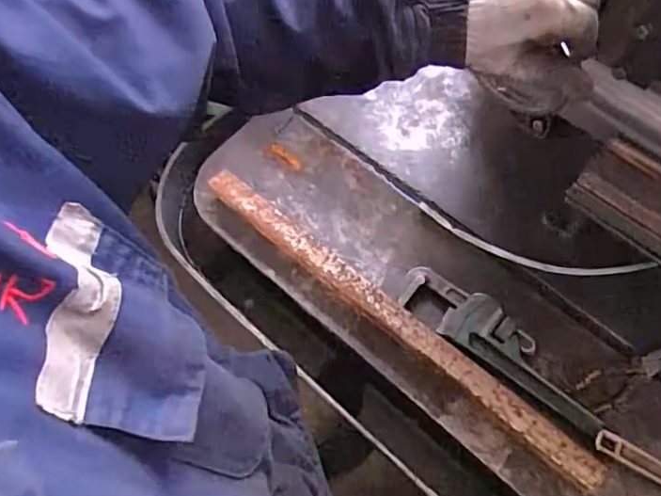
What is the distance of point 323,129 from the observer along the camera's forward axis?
114.3 cm

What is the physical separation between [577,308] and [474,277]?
19.0 centimetres

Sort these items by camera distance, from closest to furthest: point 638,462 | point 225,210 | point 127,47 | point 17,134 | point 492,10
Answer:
point 17,134 < point 127,47 < point 492,10 < point 638,462 < point 225,210

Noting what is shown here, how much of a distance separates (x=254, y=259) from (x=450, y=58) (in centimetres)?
63.7

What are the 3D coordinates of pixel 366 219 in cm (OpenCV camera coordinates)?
(6.9, -5.2, 101.6)

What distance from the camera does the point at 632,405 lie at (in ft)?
2.56

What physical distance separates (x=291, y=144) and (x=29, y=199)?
858mm

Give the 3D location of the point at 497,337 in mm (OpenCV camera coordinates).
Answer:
(269, 143, 850)

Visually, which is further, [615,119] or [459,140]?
[459,140]

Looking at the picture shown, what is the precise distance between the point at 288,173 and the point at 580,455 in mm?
713

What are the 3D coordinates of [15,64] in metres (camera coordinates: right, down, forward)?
(-0.137, -0.080, 0.257)

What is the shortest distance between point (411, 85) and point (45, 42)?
100.8cm

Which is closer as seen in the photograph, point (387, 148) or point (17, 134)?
point (17, 134)

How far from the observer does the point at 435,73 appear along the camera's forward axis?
47.93 inches

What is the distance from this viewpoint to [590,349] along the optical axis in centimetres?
88.4

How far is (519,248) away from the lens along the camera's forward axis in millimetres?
958

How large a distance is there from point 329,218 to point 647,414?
616 millimetres

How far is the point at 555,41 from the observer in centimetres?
40.6

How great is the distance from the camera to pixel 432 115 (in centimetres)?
114.8

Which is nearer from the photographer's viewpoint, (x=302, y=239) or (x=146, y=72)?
(x=146, y=72)

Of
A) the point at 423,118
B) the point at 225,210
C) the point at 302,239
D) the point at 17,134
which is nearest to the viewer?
the point at 17,134

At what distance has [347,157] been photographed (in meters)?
1.10

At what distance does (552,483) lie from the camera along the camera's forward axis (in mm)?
777
